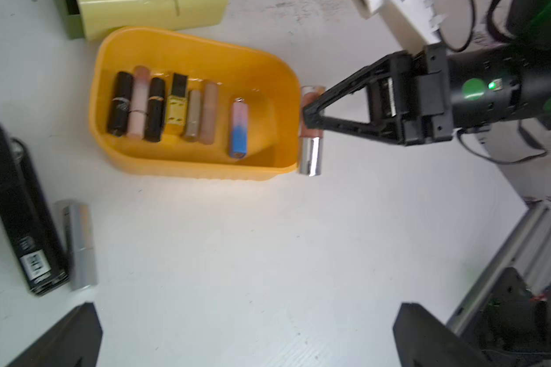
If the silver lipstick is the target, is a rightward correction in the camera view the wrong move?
yes
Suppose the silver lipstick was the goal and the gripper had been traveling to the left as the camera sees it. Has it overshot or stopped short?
stopped short
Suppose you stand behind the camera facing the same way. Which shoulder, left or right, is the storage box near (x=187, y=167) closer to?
left
